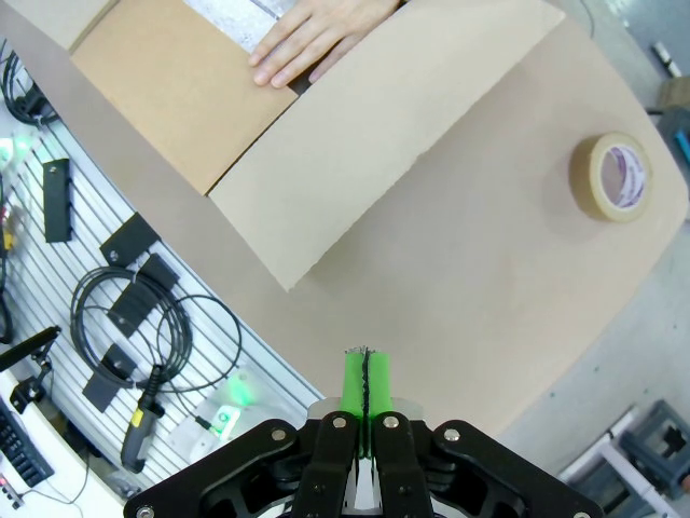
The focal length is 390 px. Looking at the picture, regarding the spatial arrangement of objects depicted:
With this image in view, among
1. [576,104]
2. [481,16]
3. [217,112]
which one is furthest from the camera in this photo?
[576,104]

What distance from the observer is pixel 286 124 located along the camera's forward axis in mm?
312

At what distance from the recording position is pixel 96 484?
58.8 centimetres

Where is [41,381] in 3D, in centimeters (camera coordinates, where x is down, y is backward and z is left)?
(21.7, -56.8, 59.1)

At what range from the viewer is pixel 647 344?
1390 mm

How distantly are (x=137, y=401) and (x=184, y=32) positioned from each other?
61.6cm

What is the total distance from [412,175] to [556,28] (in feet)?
0.971

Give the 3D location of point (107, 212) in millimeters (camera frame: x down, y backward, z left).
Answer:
(-96, -573, 408)

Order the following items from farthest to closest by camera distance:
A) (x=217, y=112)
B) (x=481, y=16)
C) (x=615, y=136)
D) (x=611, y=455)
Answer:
(x=611, y=455), (x=615, y=136), (x=217, y=112), (x=481, y=16)

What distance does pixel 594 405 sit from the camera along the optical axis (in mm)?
1431

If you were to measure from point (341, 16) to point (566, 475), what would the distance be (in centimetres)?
198.3

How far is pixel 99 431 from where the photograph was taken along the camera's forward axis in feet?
2.090

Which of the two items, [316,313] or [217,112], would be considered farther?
[316,313]

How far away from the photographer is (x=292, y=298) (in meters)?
0.449

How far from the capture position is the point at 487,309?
1.494 ft

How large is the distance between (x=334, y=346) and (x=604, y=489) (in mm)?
1984

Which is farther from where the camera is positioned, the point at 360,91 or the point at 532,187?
the point at 532,187

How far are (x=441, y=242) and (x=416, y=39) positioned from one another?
229 millimetres

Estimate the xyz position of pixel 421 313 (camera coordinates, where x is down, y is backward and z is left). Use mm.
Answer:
(52, -455, -86)

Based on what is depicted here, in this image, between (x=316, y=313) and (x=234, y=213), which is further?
(x=316, y=313)

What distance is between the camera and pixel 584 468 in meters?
1.487

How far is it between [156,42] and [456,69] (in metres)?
0.278

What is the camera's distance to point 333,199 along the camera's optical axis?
28.3 cm
